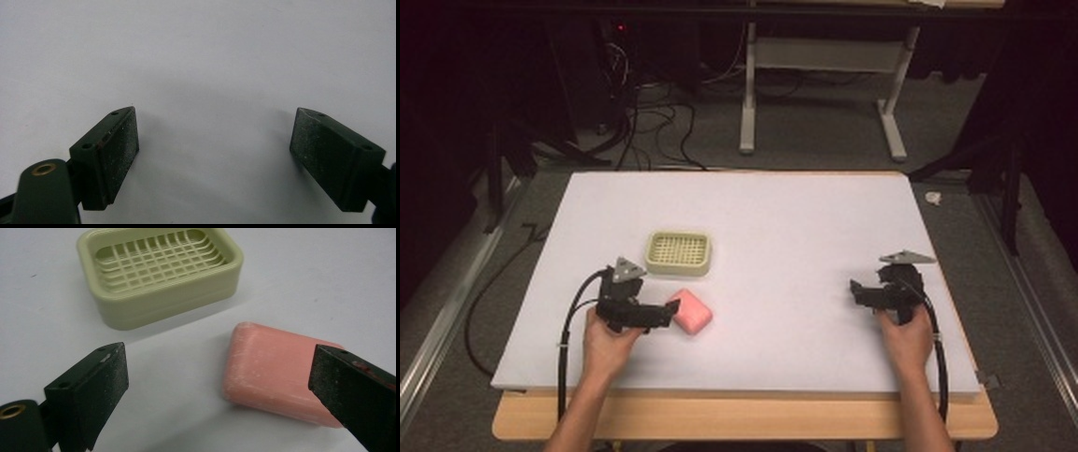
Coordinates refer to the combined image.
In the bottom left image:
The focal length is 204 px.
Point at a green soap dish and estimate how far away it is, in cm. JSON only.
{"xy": [159, 272], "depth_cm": 17.0}
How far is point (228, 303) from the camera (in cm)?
18.1
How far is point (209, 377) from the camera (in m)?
0.145
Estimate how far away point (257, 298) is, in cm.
18.7
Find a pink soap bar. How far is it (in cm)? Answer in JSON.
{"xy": [274, 372], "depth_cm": 12.1}
